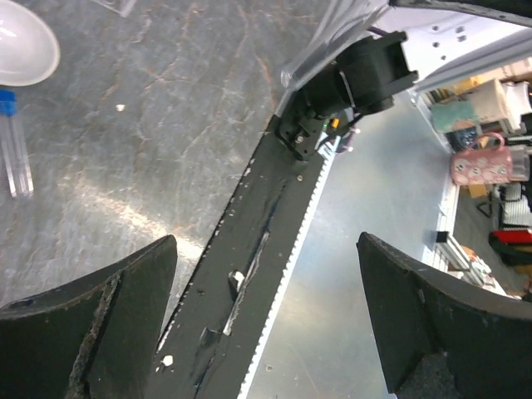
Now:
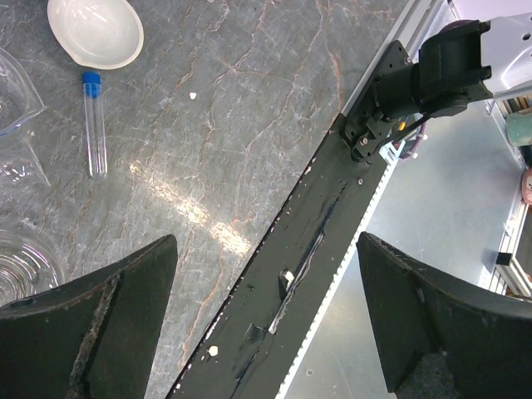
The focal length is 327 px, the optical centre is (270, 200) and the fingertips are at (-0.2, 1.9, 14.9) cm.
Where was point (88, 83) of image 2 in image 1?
[1, 101]
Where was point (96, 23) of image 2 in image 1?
[3, 39]
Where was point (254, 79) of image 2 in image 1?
[184, 87]
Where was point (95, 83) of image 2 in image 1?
[8, 101]
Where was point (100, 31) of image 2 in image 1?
[10, 47]
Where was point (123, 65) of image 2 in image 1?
[39, 80]
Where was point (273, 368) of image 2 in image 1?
[232, 369]
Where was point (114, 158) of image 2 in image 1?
[40, 177]
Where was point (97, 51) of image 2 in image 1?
[9, 67]
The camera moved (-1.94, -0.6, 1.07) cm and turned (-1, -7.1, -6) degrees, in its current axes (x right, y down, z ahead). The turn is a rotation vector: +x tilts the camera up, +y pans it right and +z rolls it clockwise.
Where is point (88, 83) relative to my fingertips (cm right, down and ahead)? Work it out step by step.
In image 1: (1, 101)
Lens distortion: small
Without the rotation = (1, 101) rotated by (1, 7.1, 6) degrees = (72, 80)
Shift in x = 72 - 88 = -16 px
Pixels from centre = 72 - 270 = -198 px
Depth = (focal length * move right - pixels from centre * move ahead) / shift = (327 * (-1.94) - (-198) * 1.07) / (-16) = (-634.38 - (-211.86)) / (-16) = -422.52 / (-16) = 26.4 cm
Right of the camera ~ -14.9 cm
Down from the camera ~ -9.6 cm
Offset = (right, down, depth) - fingertips = (-14.9, -9.6, 26.4) - (-0.2, 1.9, 14.9) = (-14.7, -11.5, 11.5) cm
Between the fingers? no
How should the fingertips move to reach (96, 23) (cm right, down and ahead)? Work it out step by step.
In image 1: (3, 39)
Lens distortion: small
Without the rotation = (3, 39) rotated by (1, 7.1, 6) degrees = (79, 22)
Shift in x = 79 - 96 = -17 px
Pixels from centre = 79 - 270 = -191 px
Depth = (focal length * move right - pixels from centre * move ahead) / shift = (327 * (-1.94) - (-191) * 1.07) / (-17) = (-634.38 - (-204.37)) / (-17) = -430.01 / (-17) = 25.3 cm
Right of the camera ~ -13.7 cm
Down from the camera ~ -13.9 cm
Offset = (right, down, depth) - fingertips = (-13.7, -13.9, 25.3) - (-0.2, 1.9, 14.9) = (-13.5, -15.8, 10.4) cm
Between the fingers? no
